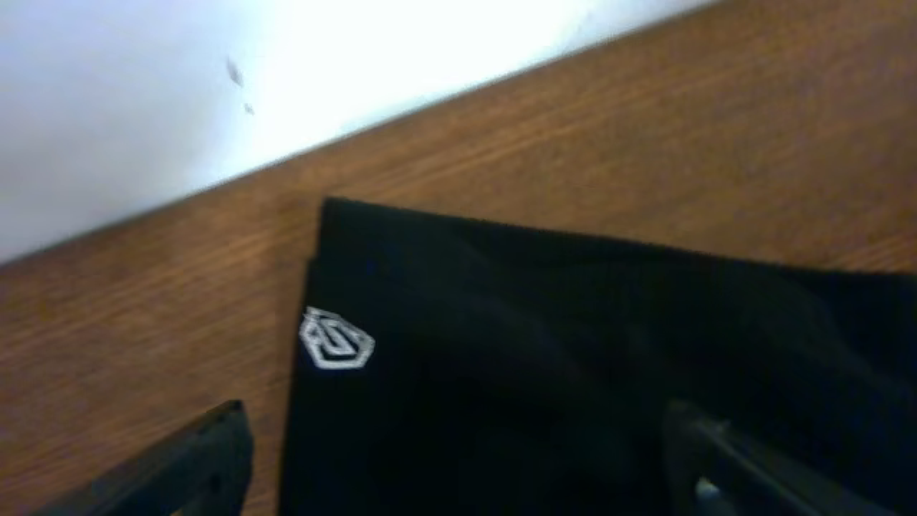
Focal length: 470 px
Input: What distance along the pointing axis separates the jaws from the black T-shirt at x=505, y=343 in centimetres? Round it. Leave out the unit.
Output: 2
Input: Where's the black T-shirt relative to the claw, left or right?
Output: right
